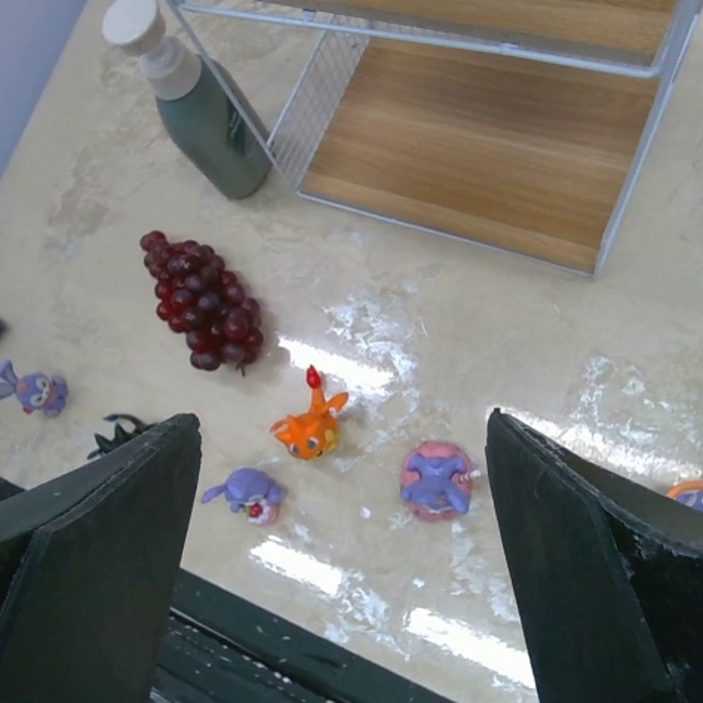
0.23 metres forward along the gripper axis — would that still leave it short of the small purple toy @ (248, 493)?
No.

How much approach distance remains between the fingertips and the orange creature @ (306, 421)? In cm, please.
17.9 centimetres.

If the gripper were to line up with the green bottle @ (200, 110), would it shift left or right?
Left.

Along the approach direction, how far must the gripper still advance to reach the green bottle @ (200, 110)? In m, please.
0.400 metres.

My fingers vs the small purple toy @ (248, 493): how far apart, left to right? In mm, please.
79 millimetres to the left.

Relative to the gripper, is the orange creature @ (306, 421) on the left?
Yes.

